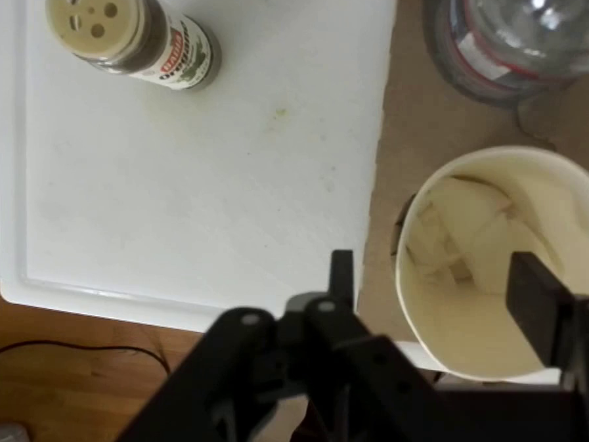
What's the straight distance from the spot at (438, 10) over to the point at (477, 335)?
14.3 cm
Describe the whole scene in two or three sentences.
A white cutting board with a spice bottle on it sits beside a brown surface that holds a clear container and a cream-colored tub with pale pieces inside. Black gripper parts reach in from the bottom and right edges of the view. A wooden floor with a dark cable shows at the lower left.
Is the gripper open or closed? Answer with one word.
Open
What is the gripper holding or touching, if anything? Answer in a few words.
It doesn't appear to hold anything.
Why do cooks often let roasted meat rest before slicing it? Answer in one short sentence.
Resting helps the meat keep more of its juices when it is cut.
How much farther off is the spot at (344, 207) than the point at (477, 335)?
11.0 cm more distance.
